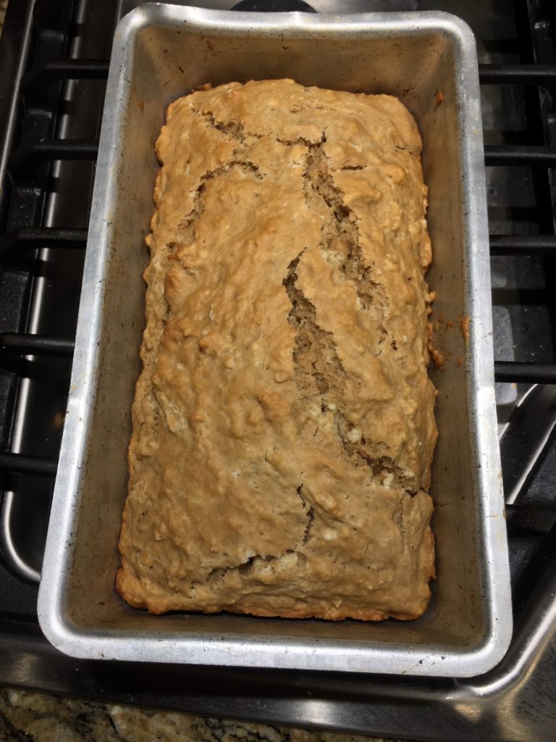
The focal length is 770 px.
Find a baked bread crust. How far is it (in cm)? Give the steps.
Location: (283, 361)
Endpoints: (276, 614), (295, 83)
Span in the image = √((295 − 276)² + (614 − 83)²) = 531 px
True span ≈ 20.0 cm
Distance from the camera = focal length × true span / span in the image = 770 × 20.0 / 531 = 29.0 cm
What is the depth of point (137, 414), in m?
0.304
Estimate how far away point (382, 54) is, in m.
0.323
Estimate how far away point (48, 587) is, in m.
0.267
